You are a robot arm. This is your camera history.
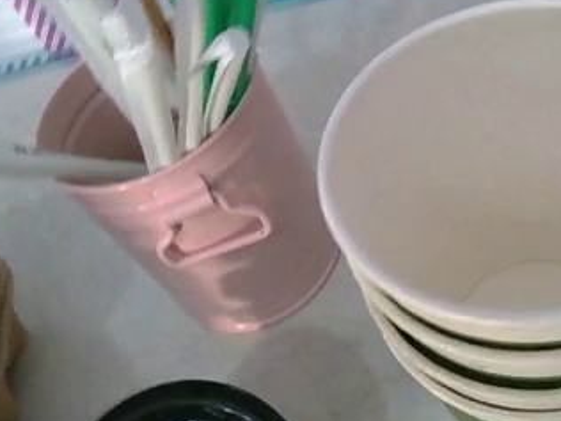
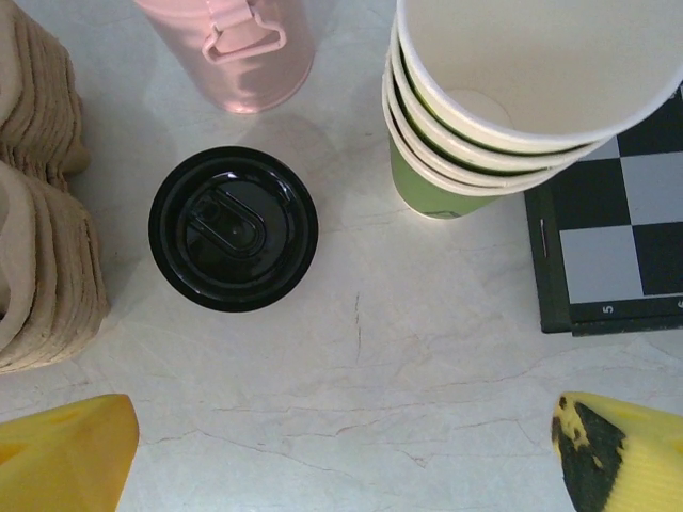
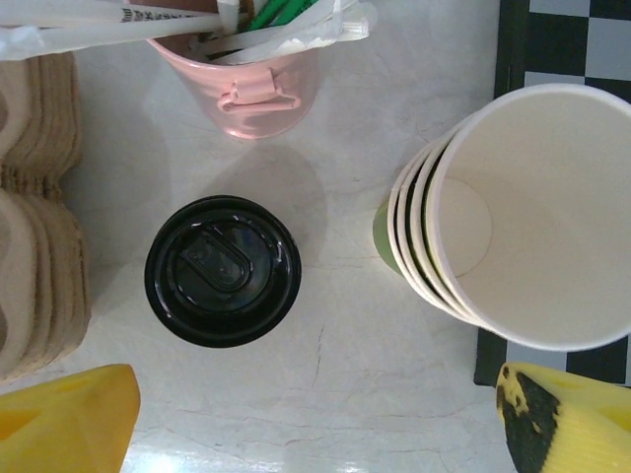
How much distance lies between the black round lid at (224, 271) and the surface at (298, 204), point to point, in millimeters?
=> 78 mm
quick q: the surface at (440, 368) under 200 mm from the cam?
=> no
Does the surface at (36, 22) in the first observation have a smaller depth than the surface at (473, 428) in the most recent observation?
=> no
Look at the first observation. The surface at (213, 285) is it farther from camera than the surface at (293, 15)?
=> no
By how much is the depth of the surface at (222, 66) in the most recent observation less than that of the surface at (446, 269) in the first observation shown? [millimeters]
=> 31 mm
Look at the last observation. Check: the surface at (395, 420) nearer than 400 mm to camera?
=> yes
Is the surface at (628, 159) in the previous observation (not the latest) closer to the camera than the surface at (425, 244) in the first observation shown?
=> no
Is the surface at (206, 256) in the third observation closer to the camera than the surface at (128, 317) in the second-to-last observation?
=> yes
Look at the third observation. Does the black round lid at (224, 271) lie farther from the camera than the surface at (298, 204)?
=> no
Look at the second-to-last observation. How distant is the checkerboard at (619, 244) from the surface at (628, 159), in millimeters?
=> 51 mm
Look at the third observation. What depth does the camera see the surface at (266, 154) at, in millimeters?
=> 287 mm
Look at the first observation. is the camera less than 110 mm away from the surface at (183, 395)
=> no
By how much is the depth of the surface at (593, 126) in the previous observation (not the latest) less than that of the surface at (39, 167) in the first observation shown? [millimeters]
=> 112 mm
